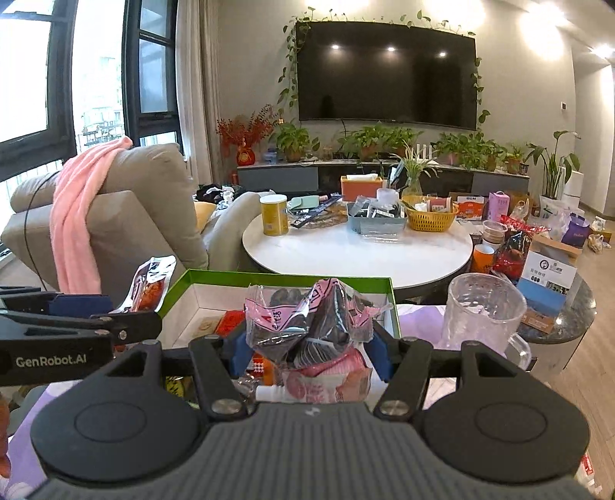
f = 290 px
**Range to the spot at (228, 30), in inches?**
Somewhere near 74.0 in.

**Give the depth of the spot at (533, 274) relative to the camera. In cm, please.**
51.9 cm from the camera.

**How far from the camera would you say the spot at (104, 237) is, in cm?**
The spot at (104, 237) sits about 40.8 cm away.

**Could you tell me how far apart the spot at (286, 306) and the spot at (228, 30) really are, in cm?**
It's about 277.2 cm.

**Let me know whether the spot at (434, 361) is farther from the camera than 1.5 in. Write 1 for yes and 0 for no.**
1

